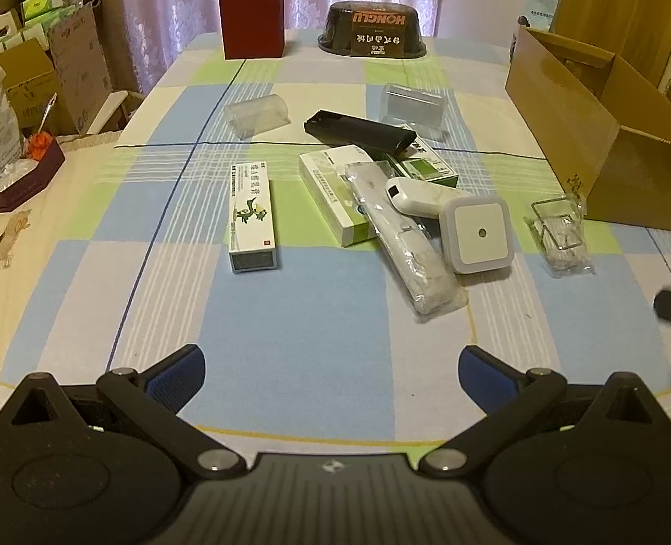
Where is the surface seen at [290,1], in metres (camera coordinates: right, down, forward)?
(-0.184, -1.114, 1.317)

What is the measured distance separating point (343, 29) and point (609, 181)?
0.515 meters

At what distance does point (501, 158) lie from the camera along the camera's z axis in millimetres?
453

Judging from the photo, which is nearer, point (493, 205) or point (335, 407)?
point (335, 407)

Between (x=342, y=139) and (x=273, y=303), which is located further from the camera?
(x=342, y=139)

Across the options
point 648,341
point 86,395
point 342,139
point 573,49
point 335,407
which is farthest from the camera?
point 573,49

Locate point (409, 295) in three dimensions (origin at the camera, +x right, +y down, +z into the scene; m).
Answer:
(0.061, 0.019, 0.318)

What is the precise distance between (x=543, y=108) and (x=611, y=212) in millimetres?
182

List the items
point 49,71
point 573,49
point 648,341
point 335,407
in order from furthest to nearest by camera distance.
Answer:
point 49,71
point 573,49
point 648,341
point 335,407

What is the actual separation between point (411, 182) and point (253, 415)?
0.235 m

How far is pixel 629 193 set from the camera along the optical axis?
348mm

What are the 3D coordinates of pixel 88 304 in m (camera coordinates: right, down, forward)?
(-0.219, 0.031, 0.296)

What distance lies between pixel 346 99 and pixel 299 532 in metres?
0.558

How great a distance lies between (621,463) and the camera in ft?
0.162

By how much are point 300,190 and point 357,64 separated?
0.357 m

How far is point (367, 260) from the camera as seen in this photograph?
34.1cm

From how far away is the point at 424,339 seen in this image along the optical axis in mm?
293

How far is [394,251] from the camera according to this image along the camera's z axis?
310mm

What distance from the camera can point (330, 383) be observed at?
26.9cm

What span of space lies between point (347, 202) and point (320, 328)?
4.78 inches

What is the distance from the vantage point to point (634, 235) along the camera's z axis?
1.231 feet

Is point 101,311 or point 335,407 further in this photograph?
point 101,311

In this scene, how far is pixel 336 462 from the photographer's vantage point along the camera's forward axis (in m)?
0.062
